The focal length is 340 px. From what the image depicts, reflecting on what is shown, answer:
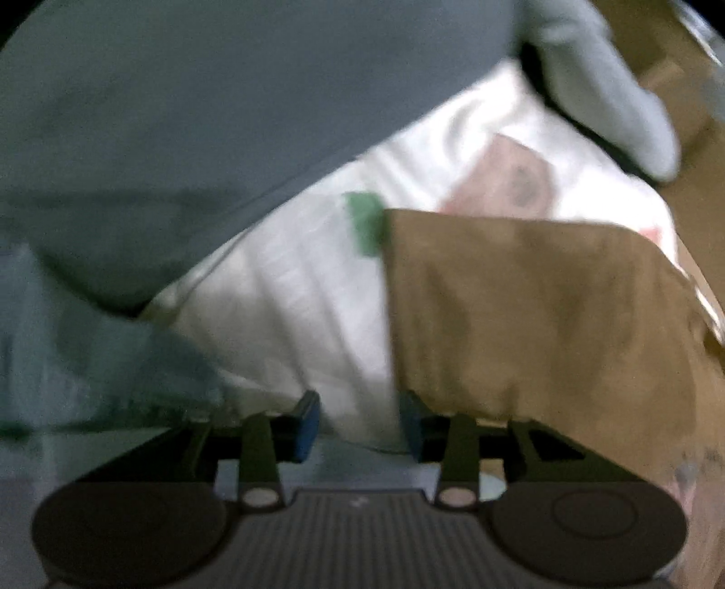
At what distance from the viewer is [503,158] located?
0.748 feet

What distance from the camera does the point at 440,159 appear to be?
0.769 ft

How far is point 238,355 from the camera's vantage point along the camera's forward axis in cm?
20.5

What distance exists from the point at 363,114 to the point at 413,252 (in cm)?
10.3

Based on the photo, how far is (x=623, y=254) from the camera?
20.7 cm

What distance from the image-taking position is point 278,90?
147 mm

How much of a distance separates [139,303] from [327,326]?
0.452ft

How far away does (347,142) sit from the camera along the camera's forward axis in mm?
212

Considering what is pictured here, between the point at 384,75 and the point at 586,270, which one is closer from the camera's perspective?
the point at 384,75

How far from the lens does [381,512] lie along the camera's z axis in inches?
2.12

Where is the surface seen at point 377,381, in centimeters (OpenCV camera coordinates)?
(1.3, 4.2, 20.5)

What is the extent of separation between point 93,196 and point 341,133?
0.157 meters

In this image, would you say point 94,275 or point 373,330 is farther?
point 373,330

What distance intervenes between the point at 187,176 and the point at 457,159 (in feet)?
0.635

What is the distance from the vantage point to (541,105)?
25.1cm

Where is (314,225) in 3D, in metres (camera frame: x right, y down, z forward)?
(-0.031, -0.064, 0.235)

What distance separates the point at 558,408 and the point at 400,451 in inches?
4.55

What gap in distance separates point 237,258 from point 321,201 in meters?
0.075

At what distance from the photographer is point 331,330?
21.4 cm

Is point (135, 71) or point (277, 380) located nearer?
point (135, 71)

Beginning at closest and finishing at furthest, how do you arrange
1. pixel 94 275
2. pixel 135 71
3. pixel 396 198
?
pixel 135 71 < pixel 94 275 < pixel 396 198

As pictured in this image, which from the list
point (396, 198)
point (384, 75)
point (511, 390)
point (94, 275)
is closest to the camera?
point (94, 275)

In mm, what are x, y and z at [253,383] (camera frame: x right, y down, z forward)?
(-65, 44, 199)
